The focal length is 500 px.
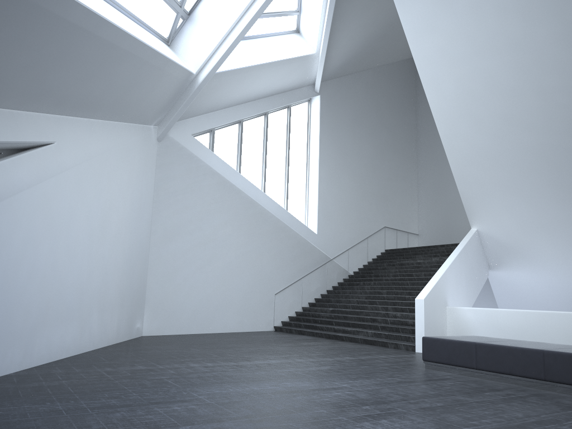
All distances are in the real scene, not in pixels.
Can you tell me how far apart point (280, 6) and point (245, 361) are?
11237mm

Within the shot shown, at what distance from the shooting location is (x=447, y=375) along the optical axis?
8.25 m

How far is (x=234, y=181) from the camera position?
1668 cm

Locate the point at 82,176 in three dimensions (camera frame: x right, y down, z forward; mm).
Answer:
(-3810, -716, 9269)

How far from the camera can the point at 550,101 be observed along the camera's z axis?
11.1 meters

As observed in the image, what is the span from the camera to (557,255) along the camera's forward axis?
49.1 ft

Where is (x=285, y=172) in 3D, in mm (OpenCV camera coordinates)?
(-11, -1640, 19525)

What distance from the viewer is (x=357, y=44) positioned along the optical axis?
19.7 meters

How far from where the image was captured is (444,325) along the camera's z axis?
1317 cm

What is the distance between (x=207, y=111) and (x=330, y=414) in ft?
40.6

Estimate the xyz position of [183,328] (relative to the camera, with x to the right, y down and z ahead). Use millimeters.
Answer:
(-3035, 3366, 14668)

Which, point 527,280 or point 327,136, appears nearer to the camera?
point 527,280

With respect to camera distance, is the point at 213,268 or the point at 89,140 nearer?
the point at 89,140

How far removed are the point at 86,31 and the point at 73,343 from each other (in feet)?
18.0

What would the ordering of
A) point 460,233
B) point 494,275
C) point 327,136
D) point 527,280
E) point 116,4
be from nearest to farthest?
point 116,4
point 527,280
point 494,275
point 327,136
point 460,233

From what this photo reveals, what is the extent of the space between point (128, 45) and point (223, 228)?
8.29 meters

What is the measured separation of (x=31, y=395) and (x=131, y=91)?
6801 millimetres

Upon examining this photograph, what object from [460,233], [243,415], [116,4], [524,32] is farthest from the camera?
[460,233]

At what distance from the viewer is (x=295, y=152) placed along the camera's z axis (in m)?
20.1

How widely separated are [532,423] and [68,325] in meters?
7.46

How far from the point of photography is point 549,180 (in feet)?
42.4

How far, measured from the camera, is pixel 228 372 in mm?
7752

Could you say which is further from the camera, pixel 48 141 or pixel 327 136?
pixel 327 136
